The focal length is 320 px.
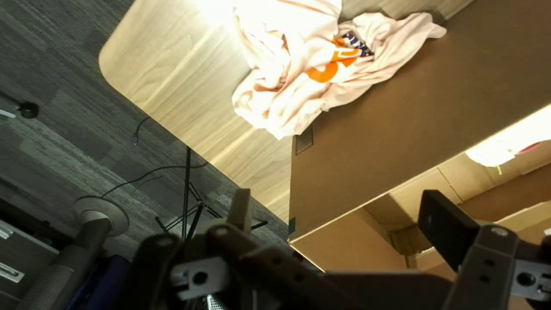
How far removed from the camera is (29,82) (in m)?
1.38

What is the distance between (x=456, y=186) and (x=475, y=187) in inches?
1.41

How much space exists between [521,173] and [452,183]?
0.389ft

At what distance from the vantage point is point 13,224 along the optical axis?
1832mm

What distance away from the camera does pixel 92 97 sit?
1410mm

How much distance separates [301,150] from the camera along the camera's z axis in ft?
1.71

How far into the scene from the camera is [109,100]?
1.41m

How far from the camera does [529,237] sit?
1.663ft

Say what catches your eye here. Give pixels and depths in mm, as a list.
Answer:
- box (370,125): 418 mm

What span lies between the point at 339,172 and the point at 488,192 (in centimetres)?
39.9

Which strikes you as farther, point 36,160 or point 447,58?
point 36,160

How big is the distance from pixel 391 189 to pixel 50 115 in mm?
1670

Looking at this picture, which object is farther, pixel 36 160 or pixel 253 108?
pixel 36 160

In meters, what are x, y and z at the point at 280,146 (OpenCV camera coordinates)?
(0.006, -0.020, 0.621)

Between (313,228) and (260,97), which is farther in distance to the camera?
(260,97)

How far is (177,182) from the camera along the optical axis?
1.68 meters

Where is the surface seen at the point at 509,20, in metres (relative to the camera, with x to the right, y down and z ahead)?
(0.257, -0.151, 0.350)

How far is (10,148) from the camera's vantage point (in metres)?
1.61
